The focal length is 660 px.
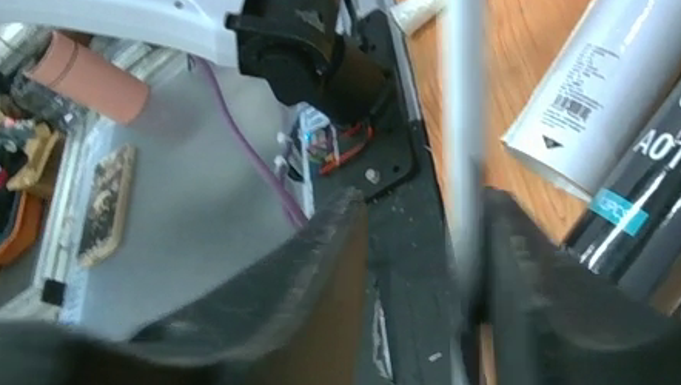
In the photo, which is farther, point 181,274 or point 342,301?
point 181,274

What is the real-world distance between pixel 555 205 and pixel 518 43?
14.3 cm

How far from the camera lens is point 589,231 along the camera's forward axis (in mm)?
320

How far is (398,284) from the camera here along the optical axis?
18.67 inches

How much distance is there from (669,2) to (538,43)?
0.135 metres

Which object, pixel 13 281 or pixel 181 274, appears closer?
pixel 181 274

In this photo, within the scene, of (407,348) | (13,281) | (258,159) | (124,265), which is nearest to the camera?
(407,348)

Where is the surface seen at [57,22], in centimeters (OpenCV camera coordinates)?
(-19.9, -12.2, 48.6)

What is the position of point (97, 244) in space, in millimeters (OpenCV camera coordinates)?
(-275, 57, 811)

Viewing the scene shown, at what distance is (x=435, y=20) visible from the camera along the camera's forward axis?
565 millimetres

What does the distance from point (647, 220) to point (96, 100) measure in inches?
29.53

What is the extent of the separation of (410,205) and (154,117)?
19.03 inches

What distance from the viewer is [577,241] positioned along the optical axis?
1.063ft

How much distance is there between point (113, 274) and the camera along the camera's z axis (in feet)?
2.543

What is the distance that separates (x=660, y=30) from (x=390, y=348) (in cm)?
26.7

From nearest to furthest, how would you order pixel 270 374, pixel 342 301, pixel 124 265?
pixel 270 374
pixel 342 301
pixel 124 265

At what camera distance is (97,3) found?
1.544ft

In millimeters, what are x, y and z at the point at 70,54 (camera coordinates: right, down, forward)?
(-327, -171, 840)

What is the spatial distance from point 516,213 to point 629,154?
23.5 centimetres

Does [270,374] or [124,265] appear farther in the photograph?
[124,265]

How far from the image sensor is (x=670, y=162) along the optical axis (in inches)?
11.85

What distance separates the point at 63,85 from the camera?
2.799ft

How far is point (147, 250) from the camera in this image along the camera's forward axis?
0.744 metres
